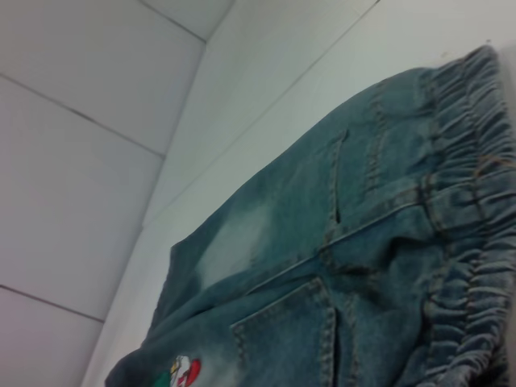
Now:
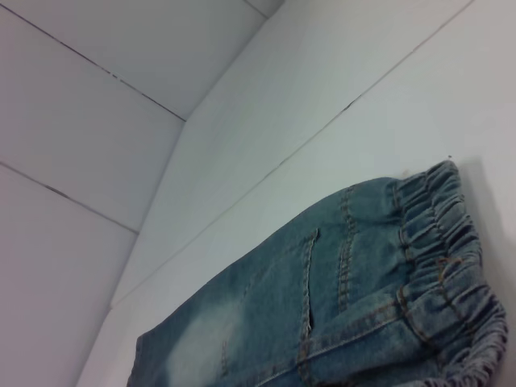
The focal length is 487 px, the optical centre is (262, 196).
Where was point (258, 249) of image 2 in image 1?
[285, 156]
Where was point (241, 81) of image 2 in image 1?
out of view
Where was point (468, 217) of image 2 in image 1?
[504, 103]
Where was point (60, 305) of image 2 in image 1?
[95, 222]
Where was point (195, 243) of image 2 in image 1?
[223, 158]
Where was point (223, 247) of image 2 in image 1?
[250, 159]
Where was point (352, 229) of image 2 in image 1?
[383, 125]
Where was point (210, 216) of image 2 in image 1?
[236, 131]
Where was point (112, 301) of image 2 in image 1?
[145, 219]
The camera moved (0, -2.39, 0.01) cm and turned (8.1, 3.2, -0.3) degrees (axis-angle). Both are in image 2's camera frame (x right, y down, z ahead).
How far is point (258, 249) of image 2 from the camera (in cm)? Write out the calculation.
Same point in image 1: (285, 156)
Lens distortion: small
With the camera's turn undone = (285, 156) rotated by (-8.1, -3.2, 0.3) degrees = (258, 225)
Shift in y = 225 - 249 = -24 px
Pixels from centre = 225 - 196 = 29 px
Depth = (focal length · move down - pixels from centre · move ahead) / shift = (487 · (-2.39) - 29 · 0.01) / (-24) = (-1163.93 - 0.29) / (-24) = -1164.22 / (-24) = 48.5 cm
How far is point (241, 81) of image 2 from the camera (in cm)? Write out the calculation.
Same point in image 1: out of view, so can't triangulate
Estimated depth ≈ 101.3 cm
